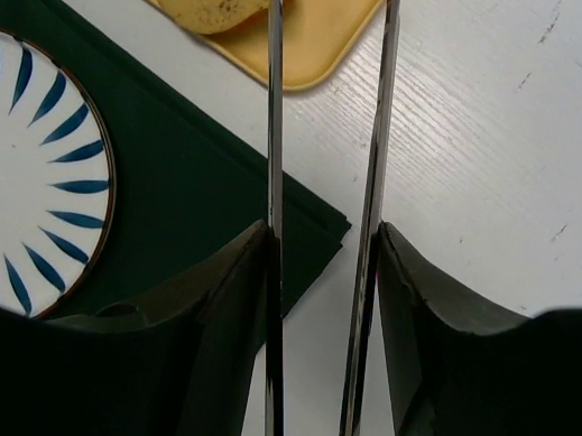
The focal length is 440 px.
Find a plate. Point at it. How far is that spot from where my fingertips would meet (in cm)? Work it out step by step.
Where the fingertips would meet: pixel (323, 231), depth ≈ 14.9 cm
Plate: pixel (48, 170), depth ≈ 28.7 cm
Ahead = object depth - fingertip depth = 28.7 - 14.9 = 13.8 cm
Right of the fingertips ≈ -18.8 cm
Down from the fingertips ≈ -2.4 cm
Straight-line distance = √(ahead² + right² + down²) = √(13.8² + (-18.8)² + (-2.4)²) = 23.4 cm
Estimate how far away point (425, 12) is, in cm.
28.7
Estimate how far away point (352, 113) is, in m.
0.292
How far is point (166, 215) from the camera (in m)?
0.282
